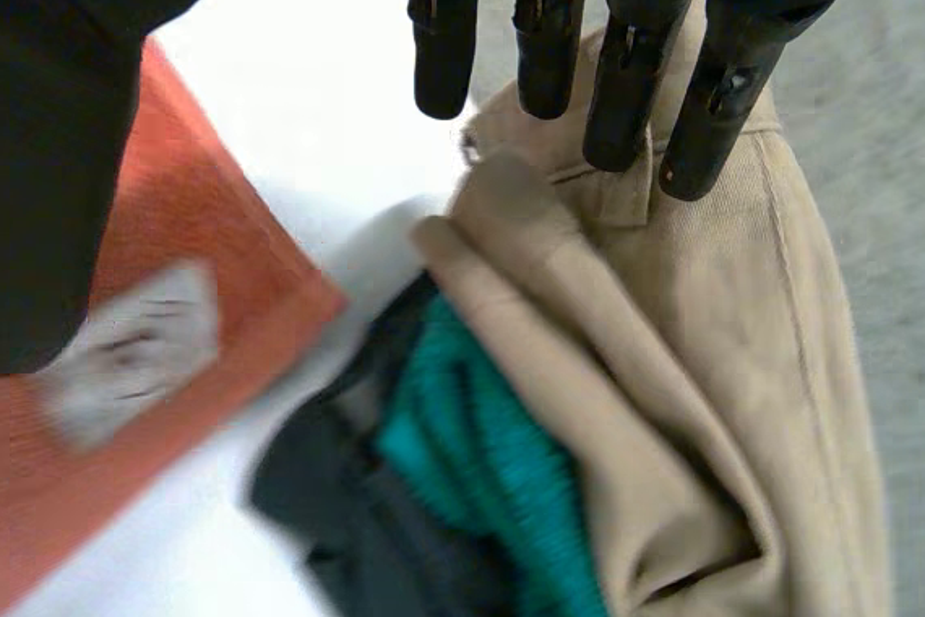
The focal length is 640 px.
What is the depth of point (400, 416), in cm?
20.6
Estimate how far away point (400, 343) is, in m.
0.257
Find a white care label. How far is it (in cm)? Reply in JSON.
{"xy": [135, 349], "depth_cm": 19.9}
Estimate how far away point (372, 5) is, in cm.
46.5
